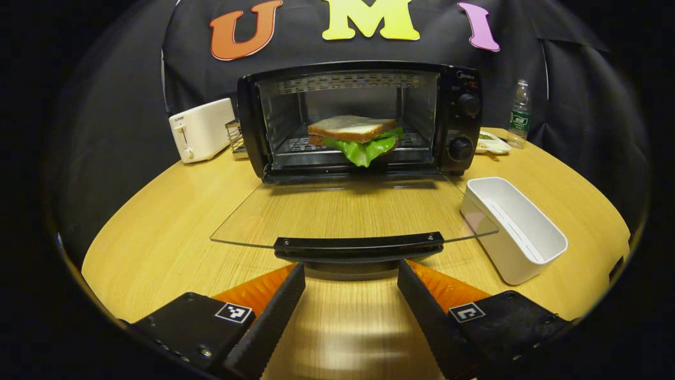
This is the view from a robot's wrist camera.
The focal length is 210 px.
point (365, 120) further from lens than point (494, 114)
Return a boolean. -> False
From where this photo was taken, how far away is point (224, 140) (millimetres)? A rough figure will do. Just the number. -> 521
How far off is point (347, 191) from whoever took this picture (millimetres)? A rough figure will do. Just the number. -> 306
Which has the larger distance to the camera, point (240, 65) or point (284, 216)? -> point (240, 65)
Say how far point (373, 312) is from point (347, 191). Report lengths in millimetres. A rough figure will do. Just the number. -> 201
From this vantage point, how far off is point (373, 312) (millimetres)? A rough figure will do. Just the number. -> 144
